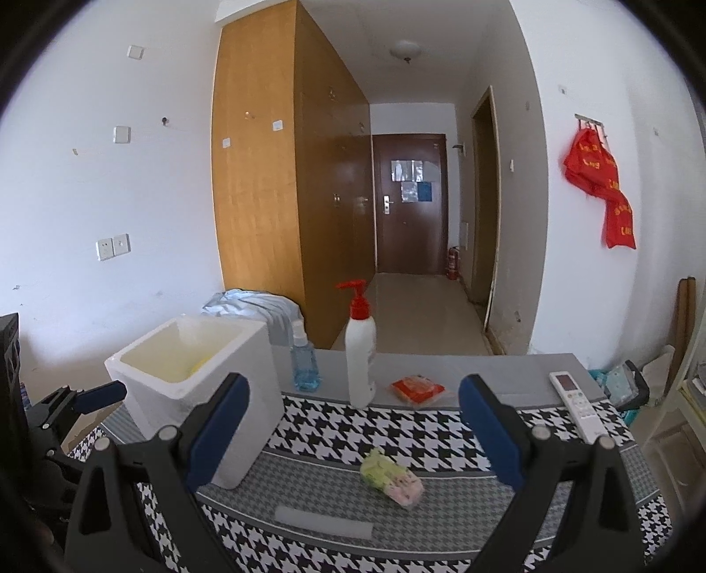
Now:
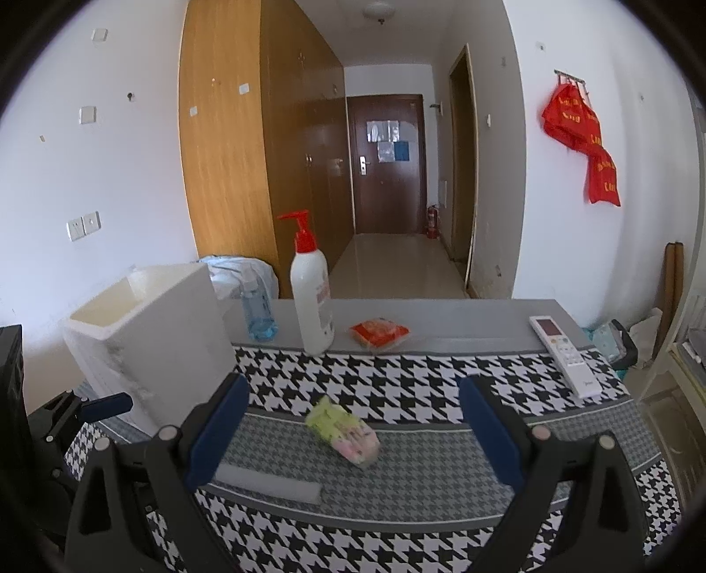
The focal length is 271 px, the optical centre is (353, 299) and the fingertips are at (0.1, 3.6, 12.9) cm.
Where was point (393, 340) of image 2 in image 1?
[431, 397]
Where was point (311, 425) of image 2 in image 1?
[366, 475]
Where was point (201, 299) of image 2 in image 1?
[260, 356]
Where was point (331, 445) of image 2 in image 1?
[383, 491]
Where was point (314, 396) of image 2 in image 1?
[361, 446]
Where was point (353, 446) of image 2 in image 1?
[402, 491]
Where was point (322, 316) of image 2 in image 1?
[370, 375]
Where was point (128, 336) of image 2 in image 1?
[198, 395]
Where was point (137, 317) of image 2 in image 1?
[207, 377]
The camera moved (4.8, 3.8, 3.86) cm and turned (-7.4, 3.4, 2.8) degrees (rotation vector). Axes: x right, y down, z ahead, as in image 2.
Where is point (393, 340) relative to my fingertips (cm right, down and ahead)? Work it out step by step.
Same point in image 1: (431, 397)
Lens distortion: too large to triangulate
Depth by eye ≈ 37.8 cm
Right of the camera = (x - centre x) × depth / focal length = (393 - 353) × 37.8 / 271 = 5.6 cm
Down from the camera = (y - centre y) × depth / focal length = (340 - 299) × 37.8 / 271 = 5.7 cm
From the fingertips = (right, down, depth) - fingertips = (5.6, 5.7, 37.8) - (0.1, 3.6, 12.9) = (5.5, 2.1, 24.9) cm
Would closing now pinch that exact spot? no
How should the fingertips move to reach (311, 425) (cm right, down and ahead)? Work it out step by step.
Same point in image 1: (366, 475)
Lens distortion: too large to triangulate
Depth by eye ≈ 24.2 cm
Right of the camera ≈ -4.0 cm
Down from the camera ≈ 12.3 cm
From the fingertips = (right, down, depth) - fingertips = (-4.0, 12.3, 24.2) - (0.1, 3.6, 12.9) = (-4.1, 8.7, 11.3) cm
Would closing now pinch that exact spot? no
